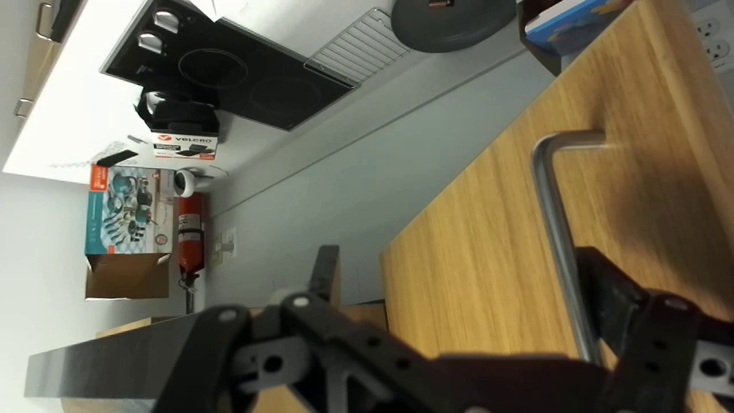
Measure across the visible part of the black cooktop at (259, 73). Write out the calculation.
Real size ≈ 49.9 cm
Opposite edges: (128, 32), (338, 98)
Apparent size = √((338 - 128)² + (98 - 32)²) = 220 px
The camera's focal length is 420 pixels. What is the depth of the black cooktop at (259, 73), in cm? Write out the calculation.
Depth = focal length × real size / apparent size = 420 × 49.9 / 220 = 95.3 cm
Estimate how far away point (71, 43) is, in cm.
83.8
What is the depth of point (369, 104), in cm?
112.7
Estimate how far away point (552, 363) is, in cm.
9.4
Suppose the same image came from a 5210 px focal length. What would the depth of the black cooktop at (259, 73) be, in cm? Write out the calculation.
Depth = focal length × real size / apparent size = 5210 × 49.9 / 220 = 1181.7 cm
